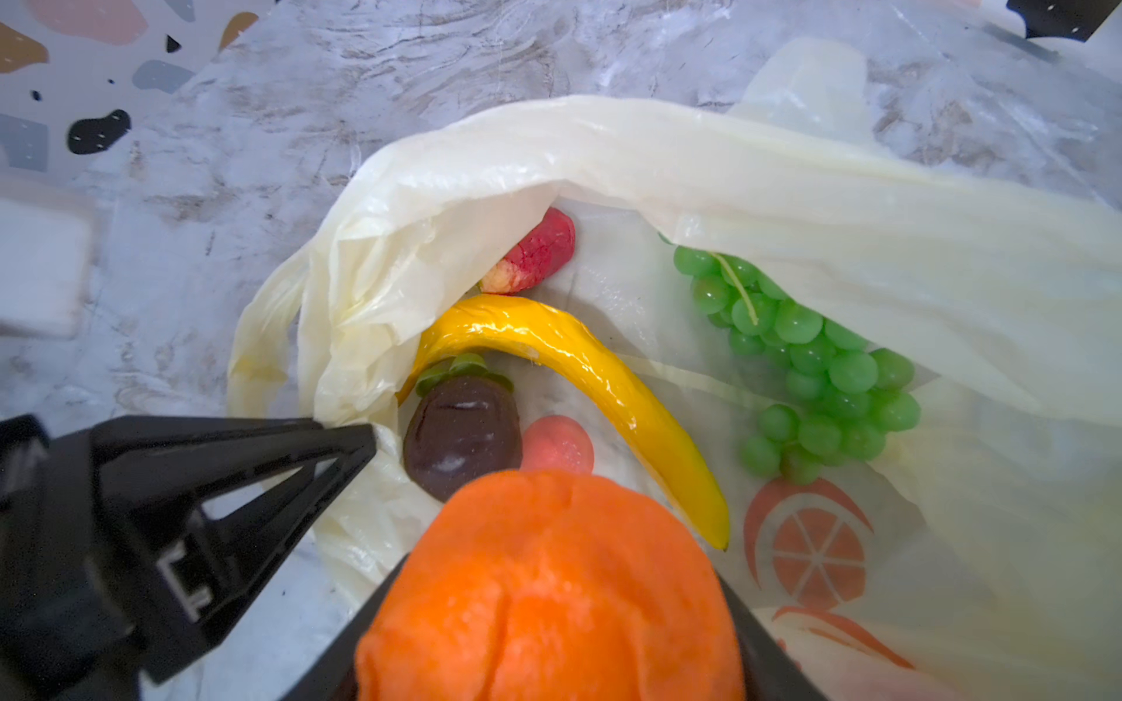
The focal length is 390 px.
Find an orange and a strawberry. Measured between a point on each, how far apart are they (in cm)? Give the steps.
Orange: pixel (555, 594), depth ≈ 5.8 cm
Strawberry: pixel (535, 259), depth ≈ 21.7 cm
Difference across the image ≈ 8.0 cm
Depth difference = 21.7 - 5.8 = 15.9 cm
Distance = √(difference across the image² + depth difference²) = √(8.0² + 15.9²) = 17.8 cm
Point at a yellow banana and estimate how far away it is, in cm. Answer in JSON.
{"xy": [520, 327], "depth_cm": 20.7}
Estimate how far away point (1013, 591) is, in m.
0.193
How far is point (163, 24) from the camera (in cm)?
32.7
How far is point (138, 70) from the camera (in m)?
0.331
